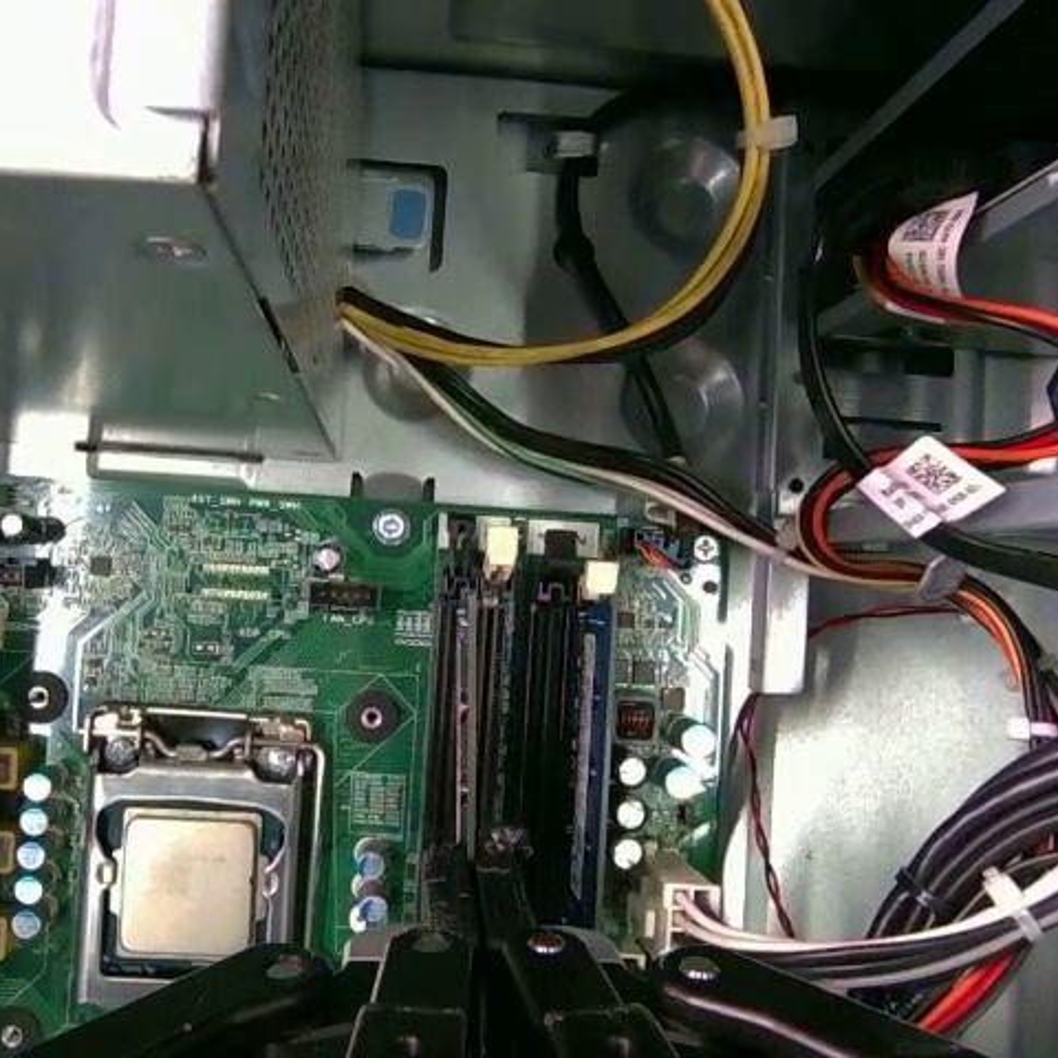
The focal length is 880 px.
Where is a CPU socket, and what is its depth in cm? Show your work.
Location: (208, 805)
Edge pixels: (87, 854), (311, 865)
Apparent size = √((311 − 87)² + (865 − 854)²) = 224 px
Real size ≈ 4.9 cm
Depth = focal length × real size ÷ apparent size = 880 × 4.9 ÷ 224 = 19.2 cm
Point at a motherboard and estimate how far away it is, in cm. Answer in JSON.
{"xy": [65, 743], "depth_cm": 19.4}
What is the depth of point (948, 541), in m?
0.14
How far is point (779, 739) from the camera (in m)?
0.22
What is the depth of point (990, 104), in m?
0.15
